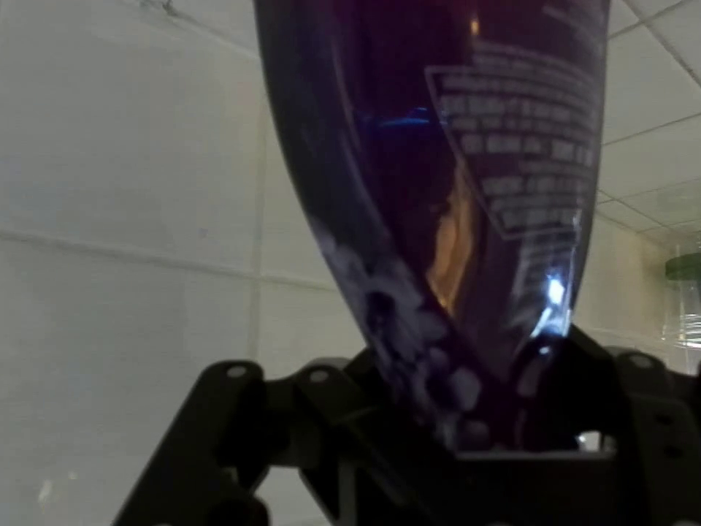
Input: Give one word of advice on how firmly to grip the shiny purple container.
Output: Gently
Input: Does the camera see the surface at (x=304, y=50) at a greater distance than the tiled wall near (x=109, y=365)? Answer yes or no.
Output: No.
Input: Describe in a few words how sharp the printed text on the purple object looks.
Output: Blurry and unreadable
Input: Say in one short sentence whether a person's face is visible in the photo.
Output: No, there is no face in view.
Input: For this image, determine the depth of the surface at (x=175, y=486). Reply in plain English.
Output: The surface at (x=175, y=486) sits about 87 millimeters away.
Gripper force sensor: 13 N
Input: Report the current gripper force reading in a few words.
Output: 13 N
